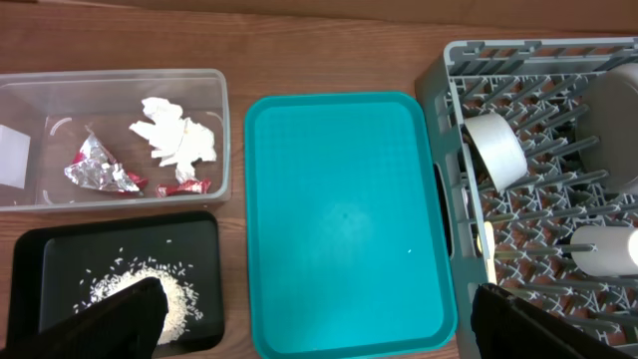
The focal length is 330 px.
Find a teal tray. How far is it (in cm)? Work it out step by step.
Location: (353, 294)
Endpoints: (247, 229), (441, 221)
Span in the image = sqrt((441 - 247)^2 + (229 - 221)^2) = 194 px
Actual span ≈ 30.5 cm
Distance = focal length * actual span / span in the image = 330 * 30.5 / 194 = 51.9 cm
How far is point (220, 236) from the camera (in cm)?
49.5
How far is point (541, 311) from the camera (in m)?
0.074
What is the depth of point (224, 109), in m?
0.437
